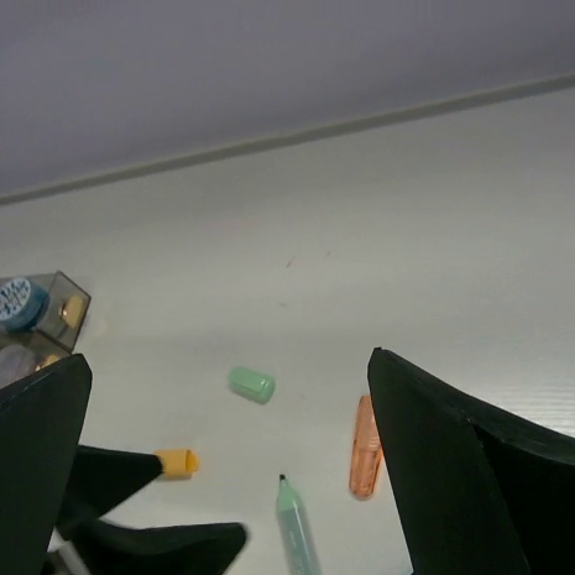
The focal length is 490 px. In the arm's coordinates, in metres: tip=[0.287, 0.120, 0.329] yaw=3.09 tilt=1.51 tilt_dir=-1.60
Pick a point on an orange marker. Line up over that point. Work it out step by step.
Orange marker: at (367, 450)
Where the gripper would land: (388, 537)
Error right in the image: about -0.003 m
Error up in the image: about 0.065 m
Image right, in the arm's axes = (cos(yaw), sin(yaw)) = (cos(3.09), sin(3.09)) = (-0.999, 0.052)
Image up, in the arm's axes = (-sin(yaw), cos(yaw)) = (-0.052, -0.999)
Move = error right * image right + error up * image up = -0.003 * (-0.999, 0.052) + 0.065 * (-0.052, -0.999) = (0.000, -0.065) m
New position = tip + move = (0.287, 0.120) + (0.000, -0.065) = (0.287, 0.055) m
Length of the move = sqrt(0.000^2 + (-0.065)^2) = 0.065 m
Already lined up (within 0.02 m)? 0.065 >= 0.02, so no
